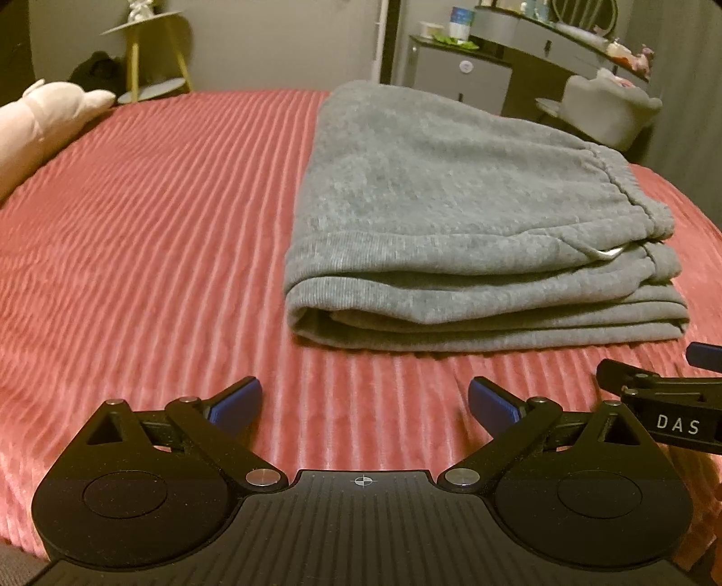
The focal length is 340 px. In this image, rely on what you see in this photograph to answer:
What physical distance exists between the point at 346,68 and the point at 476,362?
1.984m

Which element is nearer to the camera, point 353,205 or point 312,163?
point 353,205

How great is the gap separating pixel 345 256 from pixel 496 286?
0.091 m

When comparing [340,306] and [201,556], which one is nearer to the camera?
[201,556]

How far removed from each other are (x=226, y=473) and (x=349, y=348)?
0.138m

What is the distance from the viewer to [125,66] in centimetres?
132.2

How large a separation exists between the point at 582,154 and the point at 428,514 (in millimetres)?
359

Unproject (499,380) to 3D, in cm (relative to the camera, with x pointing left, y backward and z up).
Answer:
(-8.3, -19.5, -5.2)

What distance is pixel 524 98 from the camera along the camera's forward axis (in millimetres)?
1259

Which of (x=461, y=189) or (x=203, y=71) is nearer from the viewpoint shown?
(x=461, y=189)

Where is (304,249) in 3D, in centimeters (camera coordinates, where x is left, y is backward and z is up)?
(3.4, -18.4, 2.6)

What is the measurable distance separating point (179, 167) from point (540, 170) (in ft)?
1.231

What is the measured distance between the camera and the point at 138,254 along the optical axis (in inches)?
8.87

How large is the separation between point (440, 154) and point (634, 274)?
0.191 metres

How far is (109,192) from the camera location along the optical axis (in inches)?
11.05

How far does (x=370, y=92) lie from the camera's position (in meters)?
0.284

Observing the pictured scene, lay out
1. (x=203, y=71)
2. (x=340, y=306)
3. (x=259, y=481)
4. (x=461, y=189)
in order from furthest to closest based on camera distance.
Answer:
(x=203, y=71), (x=461, y=189), (x=340, y=306), (x=259, y=481)

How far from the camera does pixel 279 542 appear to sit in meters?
0.045

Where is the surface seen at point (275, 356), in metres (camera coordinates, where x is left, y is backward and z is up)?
(0.052, -0.189, -0.035)

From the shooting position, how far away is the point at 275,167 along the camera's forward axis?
319 millimetres

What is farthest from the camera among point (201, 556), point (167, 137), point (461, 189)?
point (167, 137)

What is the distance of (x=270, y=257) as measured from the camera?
0.781ft

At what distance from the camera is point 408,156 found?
0.857 ft
